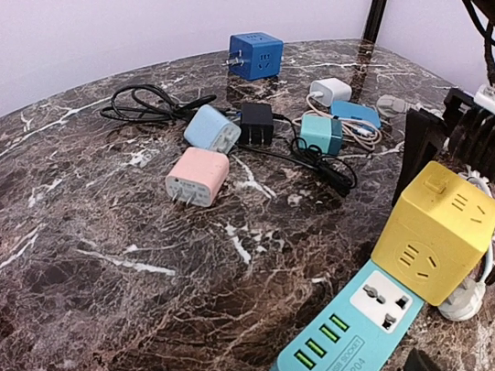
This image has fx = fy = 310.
Moving your eyes upward from the bottom of the picture, which do you hit first: the blue cube at 255,51 or the pink adapter?

the pink adapter

To stretch a string straight from the camera to one object, which needs the longer string, the blue cube at 255,51 or the pink adapter?

the blue cube

